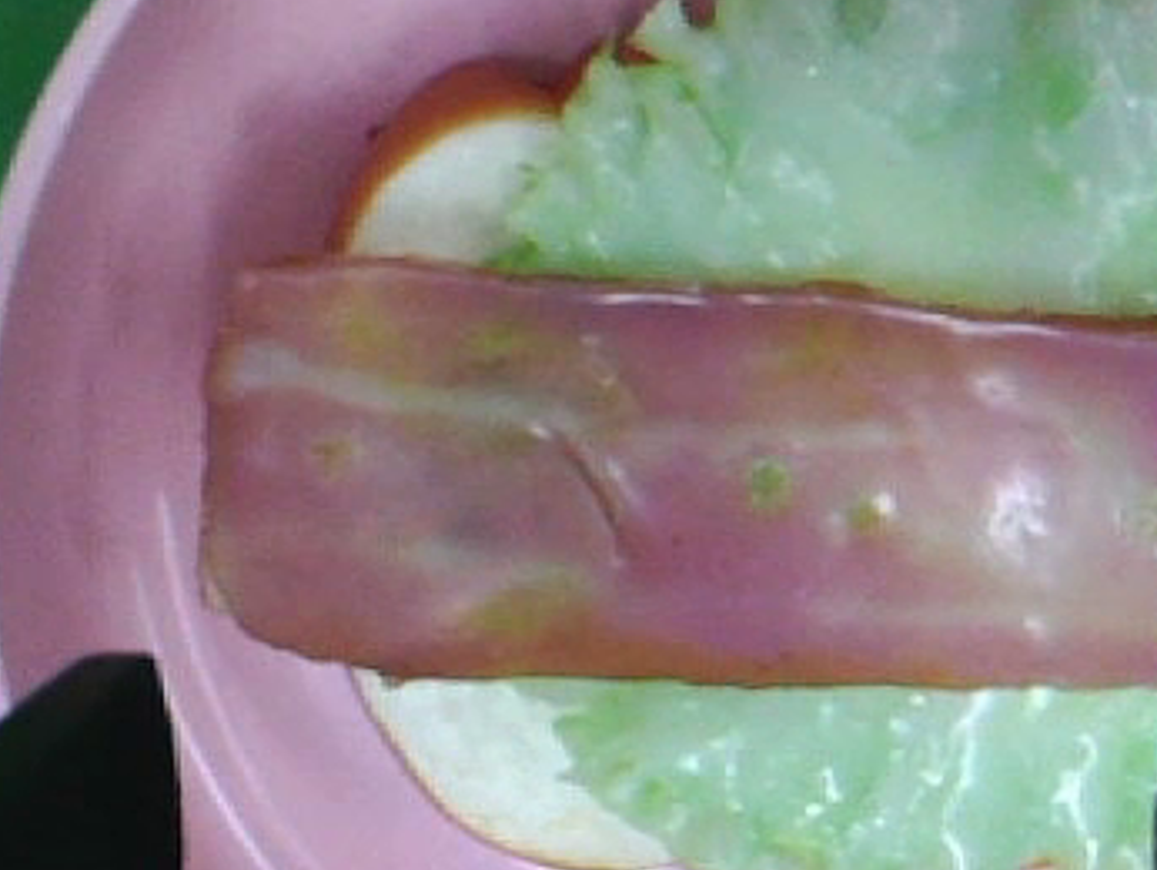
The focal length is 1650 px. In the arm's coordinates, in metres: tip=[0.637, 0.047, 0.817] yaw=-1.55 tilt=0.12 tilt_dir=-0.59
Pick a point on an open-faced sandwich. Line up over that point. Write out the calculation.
Open-faced sandwich: pixel (764, 419)
Spot straight below the gripper: (619, 495)
Gap right in the picture: about 0.015 m
Gap up in the picture: about 0.008 m
Picture right, in the arm's axes = (cos(yaw), sin(yaw)) = (cos(-1.55), sin(-1.55)) = (0.021, -1.000)
Picture up, in the arm's axes = (-sin(yaw), cos(yaw)) = (1.000, 0.021)
Move = gap right * picture right + gap up * picture up = 0.015 * (0.021, -1.000) + 0.008 * (1.000, 0.021) = (0.008, -0.015) m
Goal = tip + move = (0.637, 0.047) + (0.008, -0.015) = (0.645, 0.032) m
Distance to move = sqrt(0.008^2 + (-0.015)^2) = 0.017 m
Lined up already (within 0.02 m)? 0.017 < 0.02, so yes
